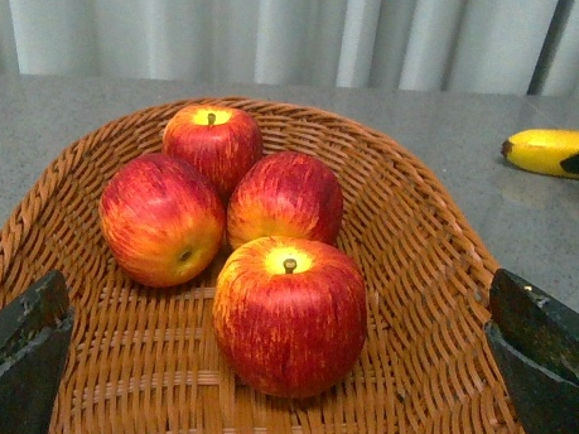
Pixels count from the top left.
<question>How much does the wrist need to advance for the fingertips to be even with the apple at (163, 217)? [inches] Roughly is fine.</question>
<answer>roughly 5 in</answer>
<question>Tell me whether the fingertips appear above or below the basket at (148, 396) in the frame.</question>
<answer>above</answer>
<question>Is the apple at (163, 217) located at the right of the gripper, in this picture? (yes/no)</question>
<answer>no</answer>
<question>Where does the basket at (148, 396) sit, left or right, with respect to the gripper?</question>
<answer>left</answer>
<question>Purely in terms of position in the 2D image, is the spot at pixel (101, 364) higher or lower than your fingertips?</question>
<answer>lower</answer>
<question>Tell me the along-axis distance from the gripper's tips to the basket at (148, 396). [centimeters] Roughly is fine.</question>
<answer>roughly 7 cm</answer>
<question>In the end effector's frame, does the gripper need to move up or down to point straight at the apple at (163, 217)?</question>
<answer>down</answer>
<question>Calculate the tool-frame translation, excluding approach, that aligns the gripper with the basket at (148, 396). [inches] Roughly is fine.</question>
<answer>left 2 in; down 6 in</answer>
